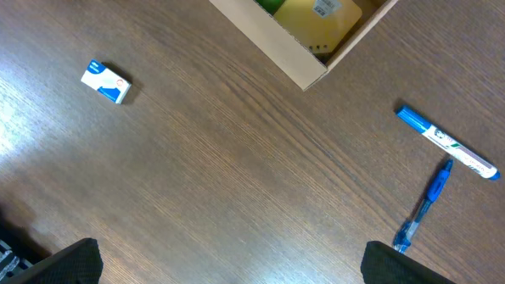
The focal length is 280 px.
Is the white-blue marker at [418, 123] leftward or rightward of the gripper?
right
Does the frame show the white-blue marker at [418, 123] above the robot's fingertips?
yes
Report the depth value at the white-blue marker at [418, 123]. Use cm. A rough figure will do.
32
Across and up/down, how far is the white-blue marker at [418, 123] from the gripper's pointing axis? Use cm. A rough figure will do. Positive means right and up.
(22, -3)
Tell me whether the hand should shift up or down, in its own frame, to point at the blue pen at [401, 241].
down
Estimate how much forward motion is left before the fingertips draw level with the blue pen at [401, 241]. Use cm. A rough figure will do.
19
